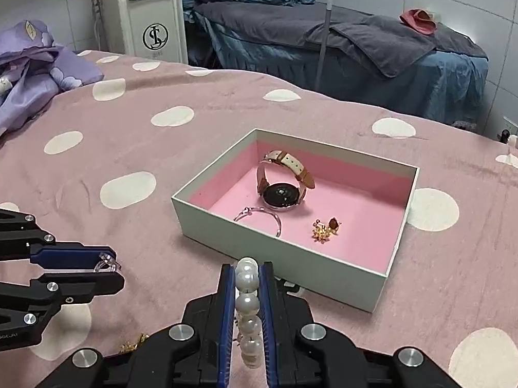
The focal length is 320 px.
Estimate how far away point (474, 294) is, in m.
0.209
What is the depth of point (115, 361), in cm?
6.8
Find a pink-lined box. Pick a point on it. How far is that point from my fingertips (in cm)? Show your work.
Where the fingertips would meet: pixel (251, 278), depth ≈ 12.9 cm
Pink-lined box: pixel (358, 189), depth ≈ 34.0 cm
Forward = object depth - fingertip depth = 34.0 - 12.9 = 21.1 cm
Right of the fingertips ≈ 12.2 cm
Down from the fingertips ≈ -3.8 cm
Distance = sqrt(forward^2 + right^2 + down^2) = sqrt(21.1^2 + 12.2^2 + (-3.8)^2) = 24.7 cm
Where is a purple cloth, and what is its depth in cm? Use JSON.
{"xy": [16, 71], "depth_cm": 47.1}
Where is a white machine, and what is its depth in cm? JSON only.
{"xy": [142, 13], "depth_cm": 125.4}
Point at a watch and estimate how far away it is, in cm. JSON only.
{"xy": [281, 196], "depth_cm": 33.3}
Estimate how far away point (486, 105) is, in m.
1.059
